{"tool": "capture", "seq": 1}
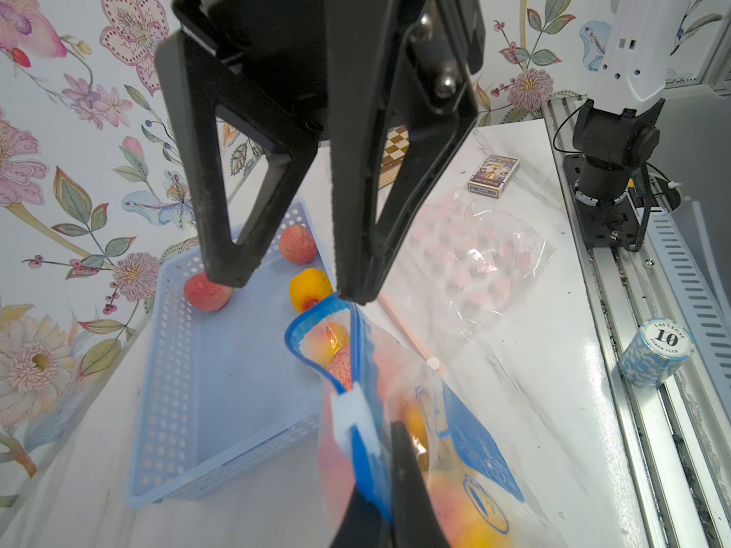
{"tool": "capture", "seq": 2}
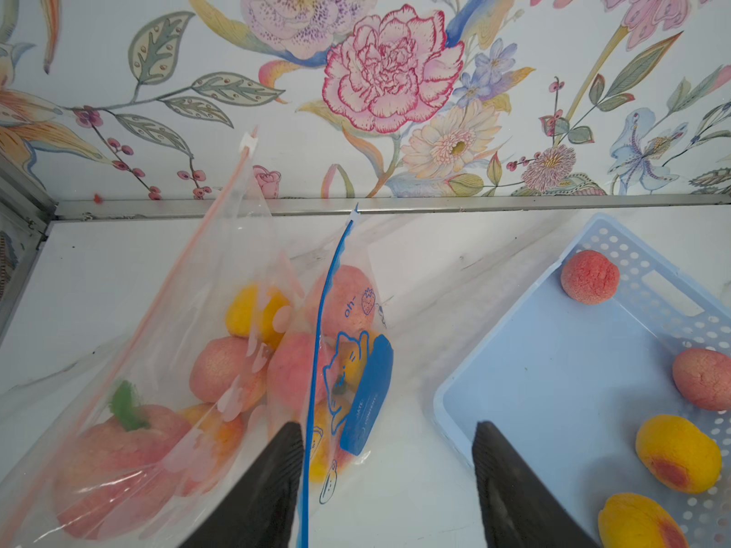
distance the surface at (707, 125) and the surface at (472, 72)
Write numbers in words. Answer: Forty-four centimetres.
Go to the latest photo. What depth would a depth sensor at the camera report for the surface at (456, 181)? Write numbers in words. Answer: Forty-seven centimetres.
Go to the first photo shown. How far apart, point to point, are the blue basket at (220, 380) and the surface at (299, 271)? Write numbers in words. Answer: Nineteen centimetres.
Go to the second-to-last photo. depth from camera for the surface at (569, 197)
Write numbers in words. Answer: Forty-seven centimetres.
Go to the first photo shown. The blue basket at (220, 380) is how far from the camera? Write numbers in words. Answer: Forty-five centimetres.
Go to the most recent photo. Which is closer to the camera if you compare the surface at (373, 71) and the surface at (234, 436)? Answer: The surface at (234, 436).
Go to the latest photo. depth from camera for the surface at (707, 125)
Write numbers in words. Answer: Forty-four centimetres.
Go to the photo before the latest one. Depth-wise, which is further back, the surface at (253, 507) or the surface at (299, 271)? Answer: The surface at (299, 271).
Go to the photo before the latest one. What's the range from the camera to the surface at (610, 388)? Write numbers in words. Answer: Thirty-one centimetres.
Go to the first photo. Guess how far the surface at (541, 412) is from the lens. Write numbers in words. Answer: Thirty-one centimetres.
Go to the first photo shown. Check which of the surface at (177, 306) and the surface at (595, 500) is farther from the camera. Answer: The surface at (177, 306).
